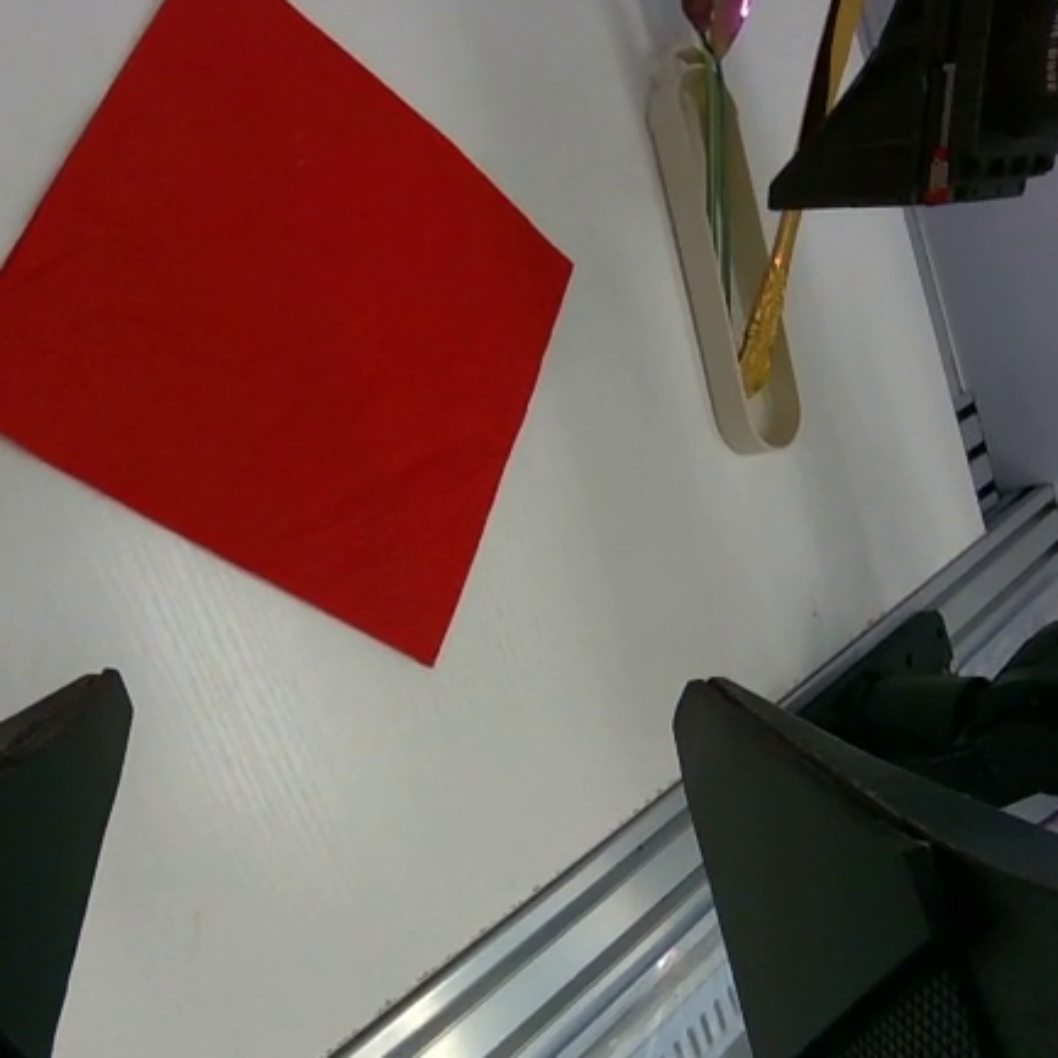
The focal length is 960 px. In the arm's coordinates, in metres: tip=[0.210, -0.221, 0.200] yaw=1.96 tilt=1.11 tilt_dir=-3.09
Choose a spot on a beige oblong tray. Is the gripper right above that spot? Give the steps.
Beige oblong tray: pixel (758, 421)
Going straight down, the gripper lands at: (75, 706)
Offset right in the image ≈ 0.339 m
Offset up in the image ≈ 0.147 m
Image right, in the arm's axes = (cos(yaw), sin(yaw)) = (cos(1.96), sin(1.96)) = (-0.379, 0.925)
Image up, in the arm's axes = (-sin(yaw), cos(yaw)) = (-0.925, -0.379)
Move = offset right · image right + offset up · image up = 0.339 · (-0.379, 0.925) + 0.147 · (-0.925, -0.379) = (-0.264, 0.258) m
New position = tip + move = (0.210, -0.221) + (-0.264, 0.258) = (-0.054, 0.037) m
Length of the move = √((-0.264)² + 0.258²) = 0.369 m
Lined up (within 0.02 m)? 0.369 ≥ 0.02, so no
